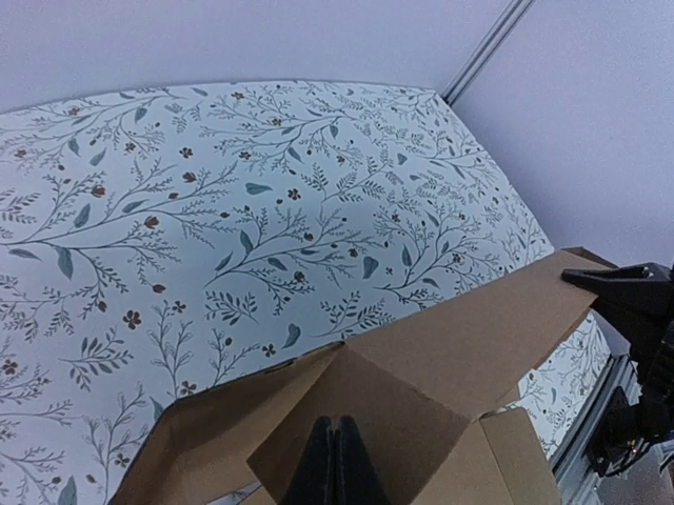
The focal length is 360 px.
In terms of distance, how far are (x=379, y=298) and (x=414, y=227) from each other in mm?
133

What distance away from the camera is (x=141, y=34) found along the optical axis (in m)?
0.35

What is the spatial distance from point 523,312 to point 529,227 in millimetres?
562

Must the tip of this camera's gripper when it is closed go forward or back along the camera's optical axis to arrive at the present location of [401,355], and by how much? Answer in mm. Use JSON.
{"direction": "forward", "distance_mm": 26}

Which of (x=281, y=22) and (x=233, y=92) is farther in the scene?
(x=233, y=92)

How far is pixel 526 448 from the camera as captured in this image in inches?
13.72

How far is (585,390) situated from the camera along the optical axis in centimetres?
46.7

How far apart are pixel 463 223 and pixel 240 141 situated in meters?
0.35

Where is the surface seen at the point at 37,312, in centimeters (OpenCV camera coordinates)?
(-26.5, 5.9, 24.2)

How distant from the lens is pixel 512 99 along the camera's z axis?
68.5 cm

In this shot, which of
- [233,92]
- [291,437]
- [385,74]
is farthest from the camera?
[385,74]

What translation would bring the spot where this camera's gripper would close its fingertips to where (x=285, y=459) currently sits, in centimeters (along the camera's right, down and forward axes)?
(-1.7, 2.1, 1.6)

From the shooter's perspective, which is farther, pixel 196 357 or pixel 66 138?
pixel 66 138

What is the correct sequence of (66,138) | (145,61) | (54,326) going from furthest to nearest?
(145,61), (66,138), (54,326)

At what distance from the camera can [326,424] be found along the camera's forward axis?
8.5cm

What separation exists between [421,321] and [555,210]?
69.0cm

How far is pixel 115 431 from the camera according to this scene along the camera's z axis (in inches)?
8.96

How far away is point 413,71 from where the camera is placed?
679 mm

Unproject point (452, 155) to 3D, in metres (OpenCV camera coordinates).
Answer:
(0.223, -0.174, 0.637)

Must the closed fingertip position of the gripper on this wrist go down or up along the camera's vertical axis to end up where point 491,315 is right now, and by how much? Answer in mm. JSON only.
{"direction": "up", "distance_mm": 22}

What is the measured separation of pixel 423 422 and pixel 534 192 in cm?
75.4

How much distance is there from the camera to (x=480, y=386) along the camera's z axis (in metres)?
0.10

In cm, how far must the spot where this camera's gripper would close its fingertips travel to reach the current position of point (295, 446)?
2.7

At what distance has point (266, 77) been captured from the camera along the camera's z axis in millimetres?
534

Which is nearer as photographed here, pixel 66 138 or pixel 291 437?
pixel 291 437

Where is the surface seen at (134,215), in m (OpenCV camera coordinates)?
(-0.206, -0.033, 0.331)

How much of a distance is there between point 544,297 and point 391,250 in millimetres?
279
